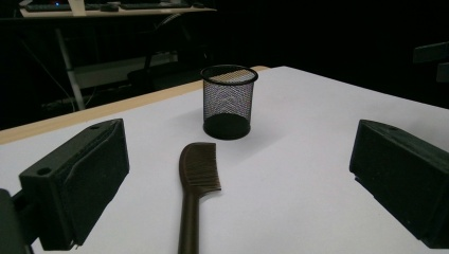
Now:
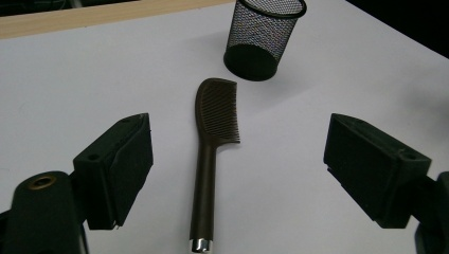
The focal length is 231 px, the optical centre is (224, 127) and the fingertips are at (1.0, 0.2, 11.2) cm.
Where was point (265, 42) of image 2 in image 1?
[234, 108]
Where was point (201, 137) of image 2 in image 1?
[185, 190]
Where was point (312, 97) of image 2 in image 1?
[287, 144]
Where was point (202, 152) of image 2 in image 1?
[186, 202]
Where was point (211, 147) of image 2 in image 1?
[194, 195]
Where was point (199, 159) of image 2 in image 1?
[183, 208]
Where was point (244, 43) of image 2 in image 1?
[217, 113]
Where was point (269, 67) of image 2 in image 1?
[242, 126]
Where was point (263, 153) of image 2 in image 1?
[245, 196]
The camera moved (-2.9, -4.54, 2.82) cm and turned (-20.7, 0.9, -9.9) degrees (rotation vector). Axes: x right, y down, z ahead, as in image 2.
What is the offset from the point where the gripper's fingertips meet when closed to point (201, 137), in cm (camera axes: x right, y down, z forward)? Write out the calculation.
Same point in image 1: (185, 190)
Lens distortion: small
Corrected for the turn = (185, 190) rotated by (20.7, -0.9, 9.9) degrees = (179, 98)
Shift in y = 98 − 137 = -39 px
Pixels from centre = 98 − 127 = -29 px
Depth = (focal length × move down − pixels from centre × move ahead) ÷ shift = (231 × (-4.54) − (-29) × 2.82) ÷ (-39) = (-1048.74 − (-81.78)) ÷ (-39) = -966.96 ÷ (-39) = 24.8 cm
Right of the camera = (x − centre x) × depth ÷ focal length = (201 − 224) × 24.8 ÷ 231 = -2.5 cm
Down from the camera = (y − centre y) × depth ÷ focal length = (137 − 127) × 24.8 ÷ 231 = 1.1 cm
From the fingertips = (right, down, depth) − fingertips = (-2.5, 1.1, 24.8) − (1.0, 0.2, 11.2) = (-3.5, 0.9, 13.6) cm
If I closed now, would that point be between the fingertips? no
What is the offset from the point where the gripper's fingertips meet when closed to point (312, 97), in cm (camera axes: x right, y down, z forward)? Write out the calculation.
Same point in image 1: (287, 144)
Lens distortion: small
Corrected for the turn = (287, 144) rotated by (20.7, -0.9, 9.9) degrees = (288, 70)
Shift in y = 70 − 97 = -27 px
Pixels from centre = 70 − 127 = -57 px
Depth = (focal length × move down − pixels from centre × move ahead) ÷ shift = (231 × (-4.54) − (-57) × 2.82) ÷ (-27) = (-1048.74 − (-160.74)) ÷ (-27) = -888 ÷ (-27) = 32.9 cm
Right of the camera = (x − centre x) × depth ÷ focal length = (312 − 224) × 32.9 ÷ 231 = 12.5 cm
Down from the camera = (y − centre y) × depth ÷ focal length = (97 − 127) × 32.9 ÷ 231 = -4.3 cm
From the fingertips = (right, down, depth) − fingertips = (12.5, -4.3, 32.9) − (1.0, 0.2, 11.2) = (11.5, -4.5, 21.7) cm
If I closed now, would that point be between the fingertips? no
